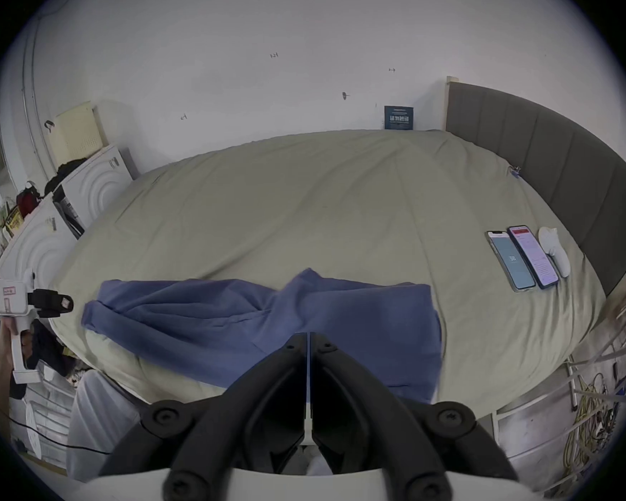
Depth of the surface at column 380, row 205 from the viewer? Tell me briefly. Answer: I'd estimate 16.3 inches.
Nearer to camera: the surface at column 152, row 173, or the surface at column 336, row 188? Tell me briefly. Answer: The surface at column 336, row 188 is the nearer one.
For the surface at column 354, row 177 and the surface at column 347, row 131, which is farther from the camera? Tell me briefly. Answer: The surface at column 347, row 131 is further away.
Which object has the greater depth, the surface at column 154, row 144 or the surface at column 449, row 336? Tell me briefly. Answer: The surface at column 154, row 144 is more distant.
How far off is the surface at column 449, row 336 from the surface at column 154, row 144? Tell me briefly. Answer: I'd say 70.5 inches.
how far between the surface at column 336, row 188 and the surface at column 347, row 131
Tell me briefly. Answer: About 25.2 inches.
